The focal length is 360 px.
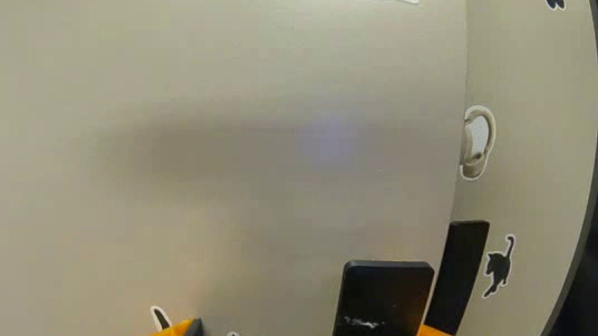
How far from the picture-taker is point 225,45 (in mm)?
118

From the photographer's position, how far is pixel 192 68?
119 millimetres

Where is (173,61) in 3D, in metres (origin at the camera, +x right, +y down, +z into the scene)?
(-0.045, -0.043, 0.118)

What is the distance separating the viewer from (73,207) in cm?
12.2

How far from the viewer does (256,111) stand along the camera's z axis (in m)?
0.12

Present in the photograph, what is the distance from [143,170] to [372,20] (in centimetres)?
10.6

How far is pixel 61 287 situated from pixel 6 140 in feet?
0.26

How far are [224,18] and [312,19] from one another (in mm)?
32

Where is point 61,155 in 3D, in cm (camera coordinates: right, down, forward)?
(-9.4, -0.6, 11.9)

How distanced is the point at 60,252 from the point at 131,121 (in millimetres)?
73

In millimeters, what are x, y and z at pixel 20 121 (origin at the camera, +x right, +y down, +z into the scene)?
(-117, -23, 115)

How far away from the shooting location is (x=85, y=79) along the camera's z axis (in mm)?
116

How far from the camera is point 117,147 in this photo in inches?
4.75

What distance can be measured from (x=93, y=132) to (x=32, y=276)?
0.09m

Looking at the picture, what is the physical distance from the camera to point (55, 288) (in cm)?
12.6

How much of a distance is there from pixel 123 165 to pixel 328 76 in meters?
0.08

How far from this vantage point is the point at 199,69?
119 millimetres

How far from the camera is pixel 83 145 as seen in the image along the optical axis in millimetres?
119
